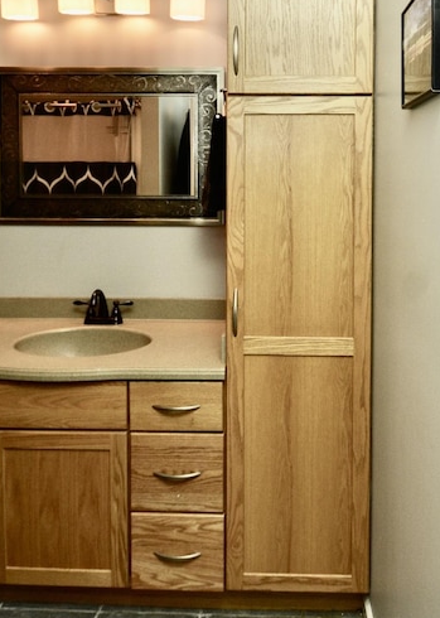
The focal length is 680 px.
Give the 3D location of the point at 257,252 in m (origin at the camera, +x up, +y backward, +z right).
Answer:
(0.18, -2.17, 0.12)

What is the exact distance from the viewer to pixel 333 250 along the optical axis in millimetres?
2141

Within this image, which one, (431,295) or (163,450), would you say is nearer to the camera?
(431,295)

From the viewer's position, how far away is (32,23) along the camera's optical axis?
9.25 feet

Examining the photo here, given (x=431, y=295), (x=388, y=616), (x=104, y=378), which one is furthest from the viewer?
(x=104, y=378)

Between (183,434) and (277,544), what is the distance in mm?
480

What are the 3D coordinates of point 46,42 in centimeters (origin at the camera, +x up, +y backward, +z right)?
(111, -282, -72)

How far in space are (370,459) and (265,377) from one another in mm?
440

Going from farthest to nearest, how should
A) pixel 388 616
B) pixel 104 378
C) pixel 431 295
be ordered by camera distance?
pixel 104 378, pixel 388 616, pixel 431 295

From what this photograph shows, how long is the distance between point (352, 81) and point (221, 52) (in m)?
0.86

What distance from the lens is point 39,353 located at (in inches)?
107

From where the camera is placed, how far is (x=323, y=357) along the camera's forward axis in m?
2.20

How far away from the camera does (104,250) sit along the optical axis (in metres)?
2.91

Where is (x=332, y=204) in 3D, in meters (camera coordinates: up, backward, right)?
(0.33, -2.12, 0.36)

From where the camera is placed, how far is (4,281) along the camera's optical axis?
2.98 m

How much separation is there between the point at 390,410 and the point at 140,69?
5.67ft

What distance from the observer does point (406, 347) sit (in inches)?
63.3

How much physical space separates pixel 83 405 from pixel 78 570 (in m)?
0.56

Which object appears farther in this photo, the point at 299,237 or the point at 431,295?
the point at 299,237

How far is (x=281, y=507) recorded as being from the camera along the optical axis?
2.29 metres

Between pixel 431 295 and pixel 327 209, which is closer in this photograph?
pixel 431 295

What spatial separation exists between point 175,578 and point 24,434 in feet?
2.27

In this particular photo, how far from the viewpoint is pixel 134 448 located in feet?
7.63
